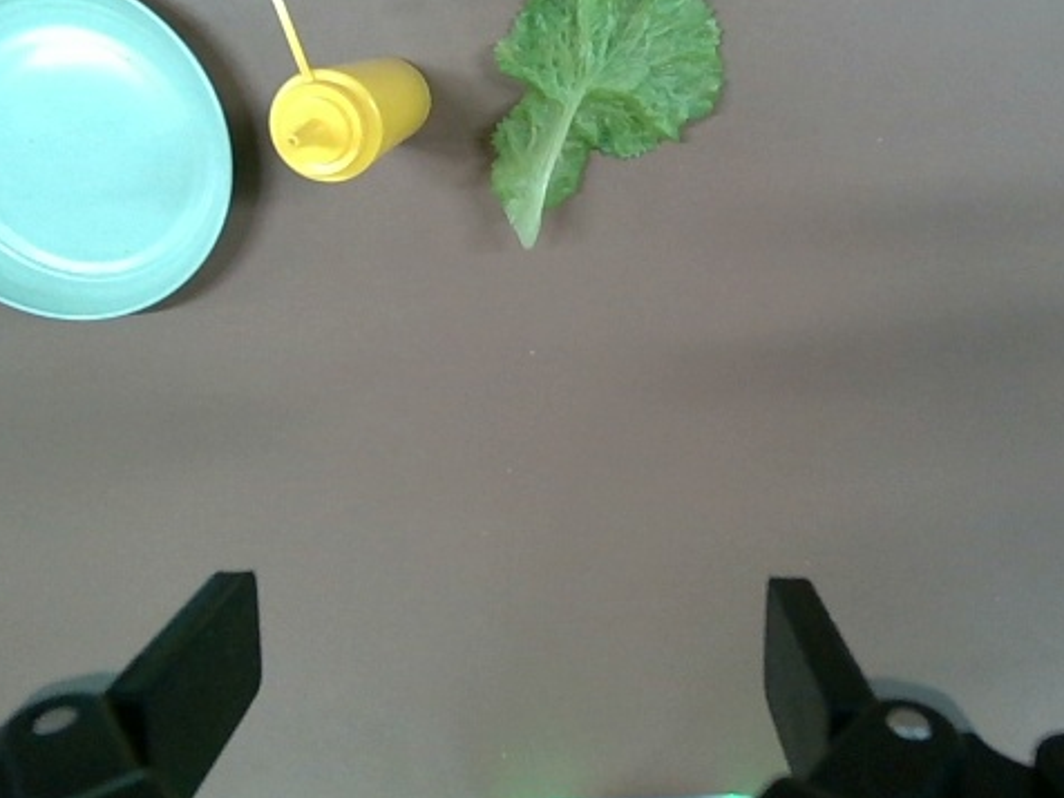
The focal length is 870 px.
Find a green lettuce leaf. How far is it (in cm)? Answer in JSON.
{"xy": [604, 72], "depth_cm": 47.1}
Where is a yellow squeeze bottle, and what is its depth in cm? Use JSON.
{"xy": [349, 115], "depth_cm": 35.4}
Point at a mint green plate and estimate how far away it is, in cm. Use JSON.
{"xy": [48, 137], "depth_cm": 49.7}
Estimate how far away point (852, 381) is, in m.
0.55
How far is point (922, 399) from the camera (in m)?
0.55
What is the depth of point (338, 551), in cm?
58.1
